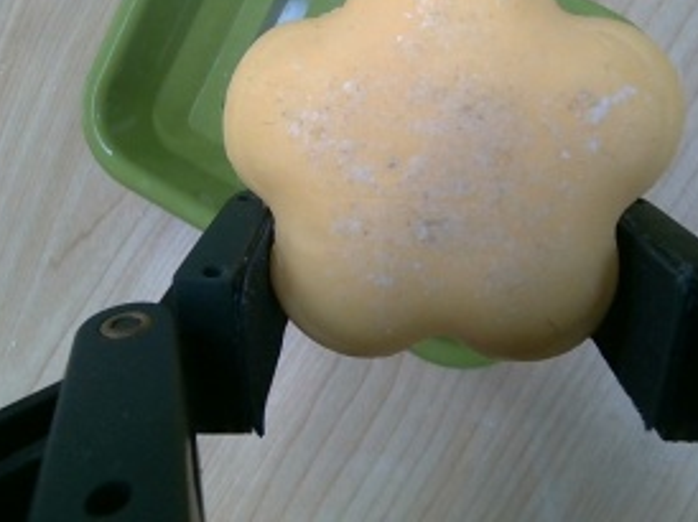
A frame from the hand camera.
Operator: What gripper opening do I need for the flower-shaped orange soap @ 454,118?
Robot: 2.4in.
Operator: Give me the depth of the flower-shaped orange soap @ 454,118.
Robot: 2.8in.
